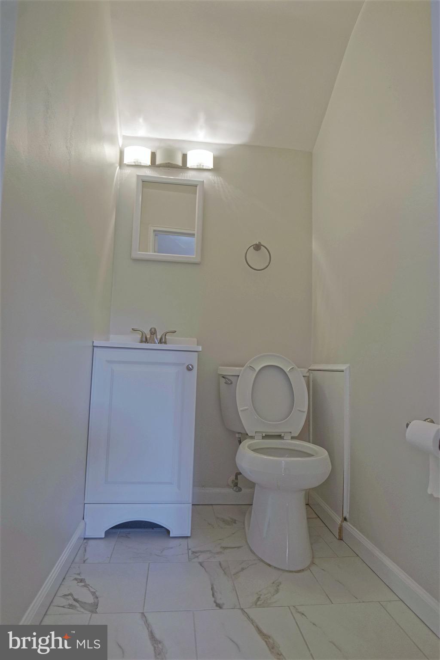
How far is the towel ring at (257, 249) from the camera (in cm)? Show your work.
Edges: (258, 241), (258, 272)
Actual size ≈ 17.8 cm
Apparent size = 272 − 241 = 31 px
Focal length ≈ 370 px
Depth = focal length × actual size ÷ apparent size = 370 × 17.8 ÷ 31 = 212.5 cm
